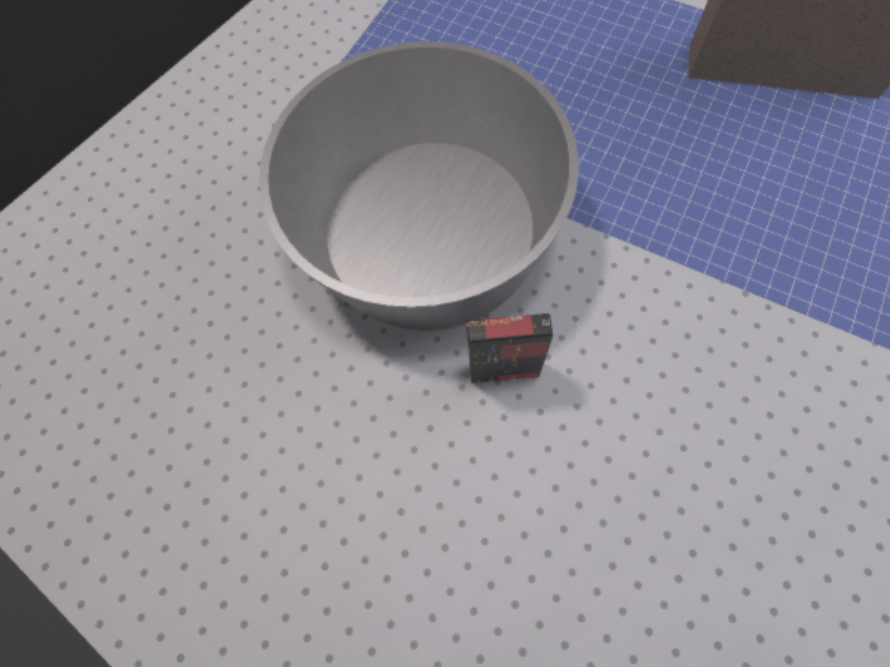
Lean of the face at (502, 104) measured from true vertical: 11°
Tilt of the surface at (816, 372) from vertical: 90°
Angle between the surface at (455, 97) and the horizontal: 78°
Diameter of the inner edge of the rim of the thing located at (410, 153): 16 cm
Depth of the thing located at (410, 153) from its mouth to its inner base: 7 cm
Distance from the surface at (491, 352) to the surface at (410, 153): 17 cm
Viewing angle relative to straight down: 21°
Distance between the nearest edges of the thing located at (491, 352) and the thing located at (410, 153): 1 cm
